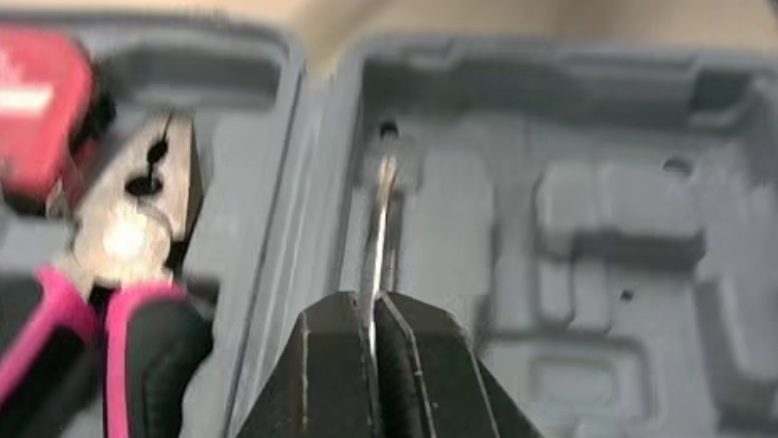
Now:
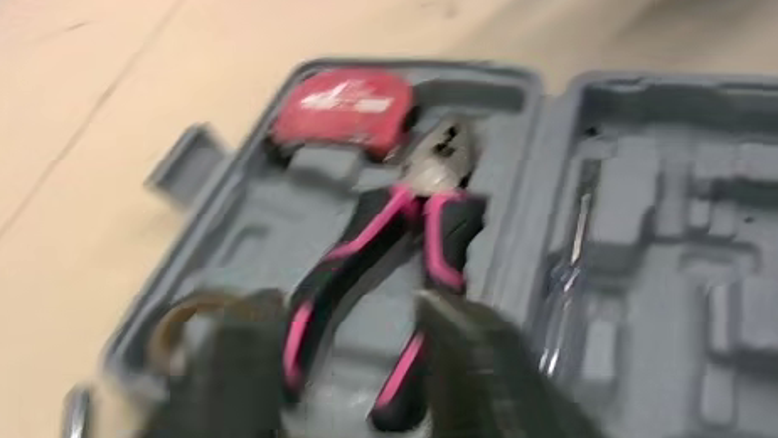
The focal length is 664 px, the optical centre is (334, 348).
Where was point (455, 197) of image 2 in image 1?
[160, 291]
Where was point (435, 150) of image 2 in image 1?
[128, 188]
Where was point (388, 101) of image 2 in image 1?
[48, 94]
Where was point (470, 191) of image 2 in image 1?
[189, 272]
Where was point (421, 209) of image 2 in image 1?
[103, 316]
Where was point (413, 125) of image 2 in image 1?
[104, 127]
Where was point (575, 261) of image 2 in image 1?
hidden
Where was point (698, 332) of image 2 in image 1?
out of view
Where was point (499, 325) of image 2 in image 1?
on the gripper
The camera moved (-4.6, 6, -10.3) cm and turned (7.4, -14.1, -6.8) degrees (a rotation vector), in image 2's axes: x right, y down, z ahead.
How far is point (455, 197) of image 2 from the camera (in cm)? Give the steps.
Match in image 1: (160, 291)
Lens distortion: small
Without the rotation = (160, 291) rotated by (-7.4, 14.1, 6.8) degrees = (330, 368)
Parallax in y = 368 - 197 = 171 px
Pixels from centre = 368 - 348 = 20 px
Depth = (focal length * move down - pixels from centre * move ahead) / parallax = (664 * 6 - 20 * (-10.3)) / 171 = (3984 - (-206)) / 171 = 4190 / 171 = 24.5 cm
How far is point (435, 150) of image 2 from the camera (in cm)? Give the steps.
Match in image 1: (128, 188)
Lens distortion: small
Without the rotation = (128, 188) rotated by (-7.4, 14.1, 6.8) degrees = (314, 269)
Parallax in x = 314 - 435 = -121 px
Pixels from centre = 314 - 334 = -20 px
Depth = (focal length * move right - pixels from centre * move ahead) / parallax = (664 * (-4.6) - (-20) * (-10.3)) / (-121) = (-3054.4 - 206) / (-121) = -3260.4 / (-121) = 26.9 cm
